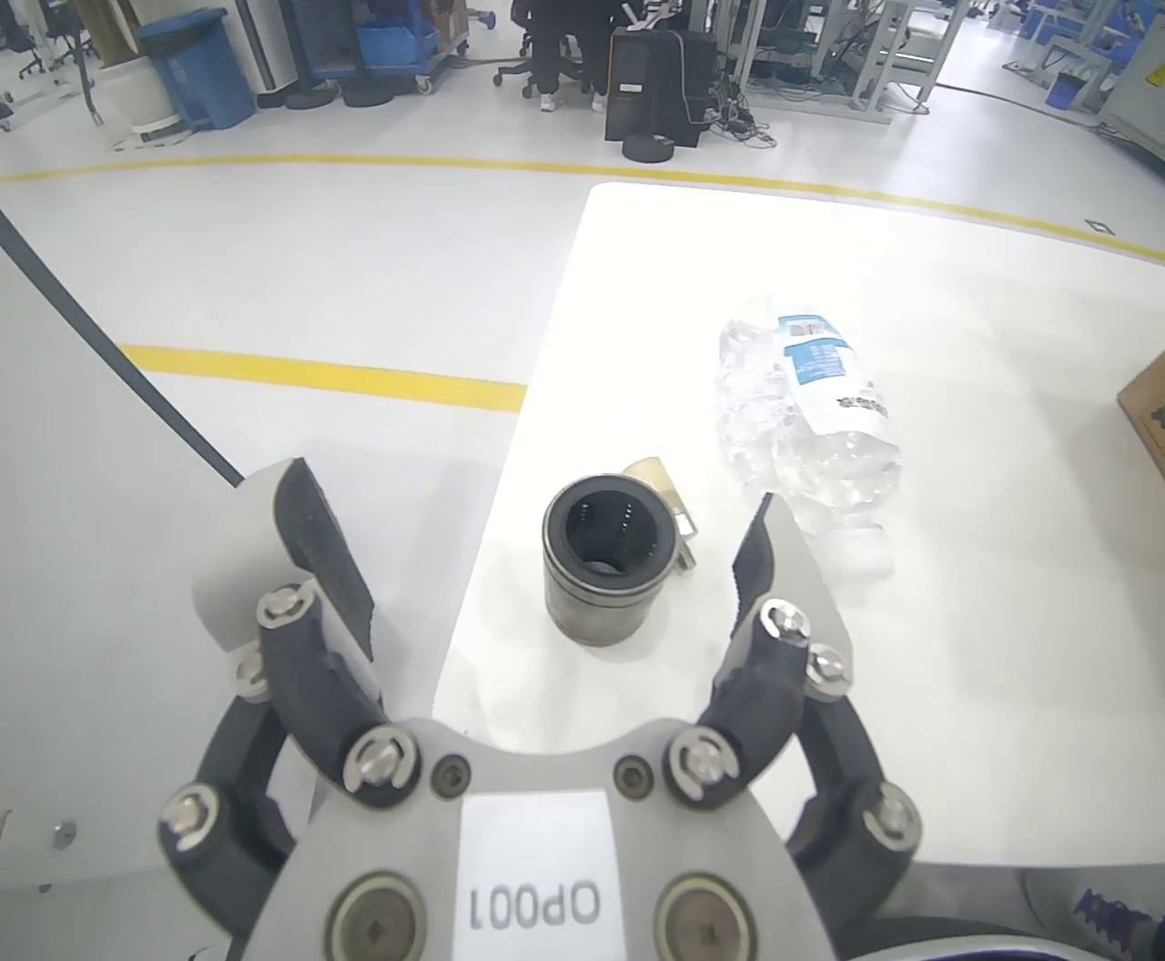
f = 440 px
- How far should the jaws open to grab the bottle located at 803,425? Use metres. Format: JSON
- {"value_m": 0.08}
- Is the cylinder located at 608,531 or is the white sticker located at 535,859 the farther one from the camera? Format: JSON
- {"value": "cylinder"}
